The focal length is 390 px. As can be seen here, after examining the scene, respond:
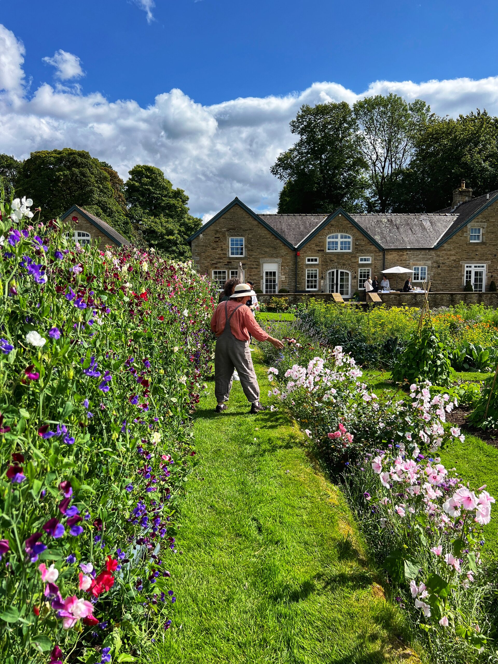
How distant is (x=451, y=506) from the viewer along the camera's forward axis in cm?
228

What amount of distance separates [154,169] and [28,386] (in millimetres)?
44023

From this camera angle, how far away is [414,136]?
1815 inches

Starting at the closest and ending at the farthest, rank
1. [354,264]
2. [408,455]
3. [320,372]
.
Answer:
1. [408,455]
2. [320,372]
3. [354,264]

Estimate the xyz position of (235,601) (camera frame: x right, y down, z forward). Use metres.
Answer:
(-0.09, 1.72, 2.48)

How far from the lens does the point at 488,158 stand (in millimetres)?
38344

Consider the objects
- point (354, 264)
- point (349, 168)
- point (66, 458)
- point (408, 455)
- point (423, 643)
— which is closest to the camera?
point (66, 458)

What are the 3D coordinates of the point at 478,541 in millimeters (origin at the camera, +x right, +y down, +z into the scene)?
(1594, 1453, 2691)

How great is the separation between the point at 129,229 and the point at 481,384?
37125mm

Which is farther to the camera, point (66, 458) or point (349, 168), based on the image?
point (349, 168)

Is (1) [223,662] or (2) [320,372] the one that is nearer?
(1) [223,662]

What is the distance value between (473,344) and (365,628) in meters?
8.52

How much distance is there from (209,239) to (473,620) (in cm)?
2660

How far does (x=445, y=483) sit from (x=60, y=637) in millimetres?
2878

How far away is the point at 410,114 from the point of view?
46.7 m

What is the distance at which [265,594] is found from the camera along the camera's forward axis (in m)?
2.54

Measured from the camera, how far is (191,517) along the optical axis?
3.33m

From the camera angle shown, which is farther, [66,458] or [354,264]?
[354,264]

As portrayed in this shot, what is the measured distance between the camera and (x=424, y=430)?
4094 mm

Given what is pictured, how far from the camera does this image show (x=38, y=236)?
2199 mm

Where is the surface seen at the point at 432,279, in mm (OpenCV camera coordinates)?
(13663, -3897, 28953)

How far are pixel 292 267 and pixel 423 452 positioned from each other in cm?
2391

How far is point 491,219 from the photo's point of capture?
28188 mm
